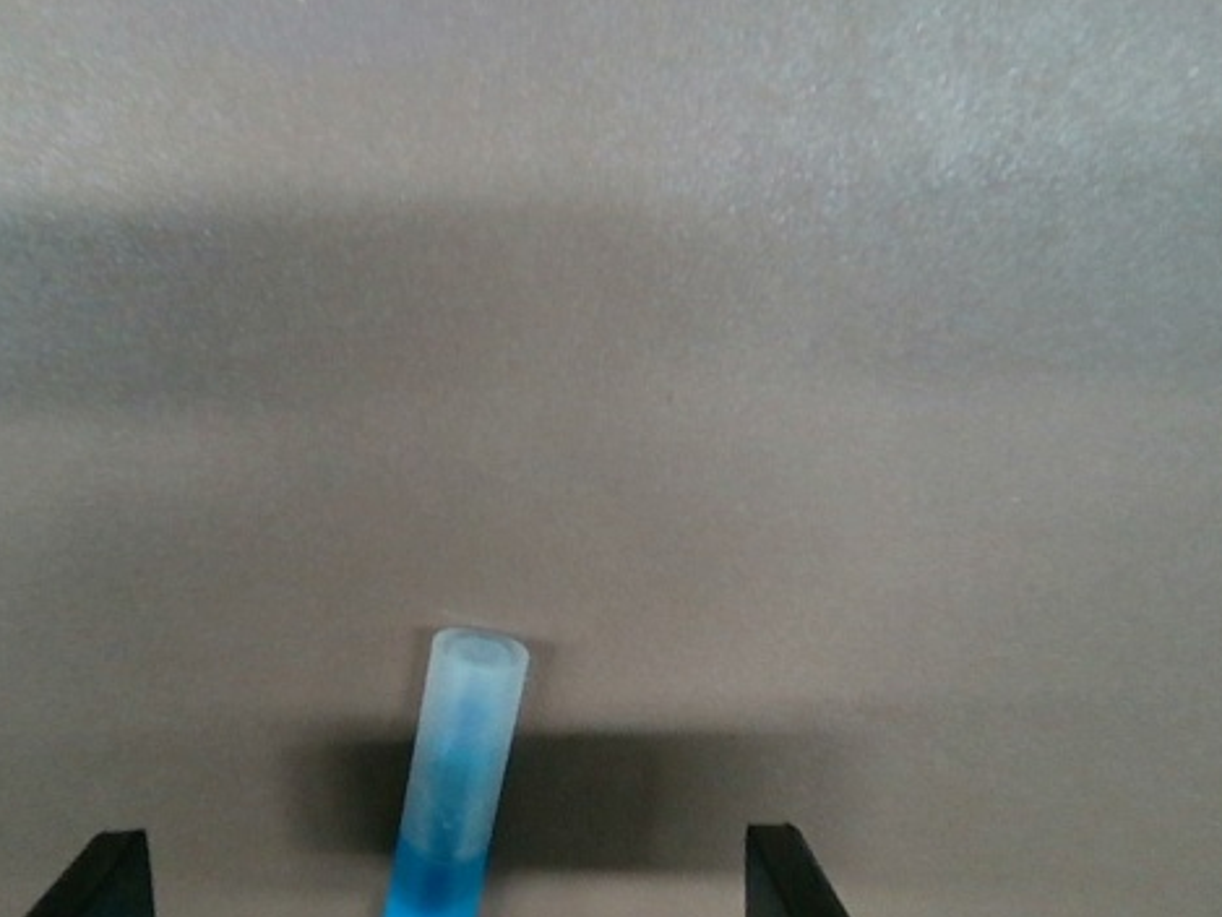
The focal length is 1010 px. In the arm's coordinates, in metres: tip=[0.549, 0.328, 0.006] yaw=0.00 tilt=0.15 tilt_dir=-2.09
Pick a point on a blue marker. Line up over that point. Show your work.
Blue marker: pixel (441, 892)
Spot straight below the gripper: (450, 845)
Offset right in the picture ≈ -0.001 m
Offset up in the picture ≈ -0.004 m
Picture right, in the arm's axes = (cos(yaw), sin(yaw)) = (cos(0.00), sin(0.00)) = (1.000, 0.000)
Picture up, in the arm's axes = (-sin(yaw), cos(yaw)) = (0.000, 1.000)
Move = offset right × picture right + offset up × picture up = -0.001 × (1.000, 0.000) + (-0.004) × (0.000, 1.000) = (-0.001, -0.004) m
Target = tip + move = (0.549, 0.328) + (-0.001, -0.004) = (0.548, 0.324) m
Distance to move = √((-0.001)² + (-0.004)²) = 0.004 m
Lined up to begin with (within 0.02 m)? 0.004 < 0.02, so yes
